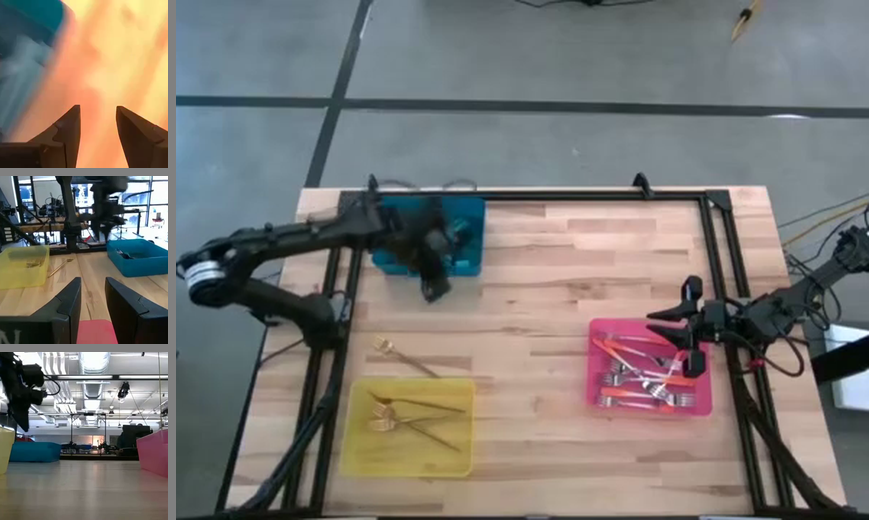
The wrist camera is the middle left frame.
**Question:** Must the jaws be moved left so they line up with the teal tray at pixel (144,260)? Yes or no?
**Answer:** no

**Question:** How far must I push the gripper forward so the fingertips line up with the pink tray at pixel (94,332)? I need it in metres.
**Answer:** 0.130 metres

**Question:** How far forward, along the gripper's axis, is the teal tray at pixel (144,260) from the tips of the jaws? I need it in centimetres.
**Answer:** 35.4 centimetres

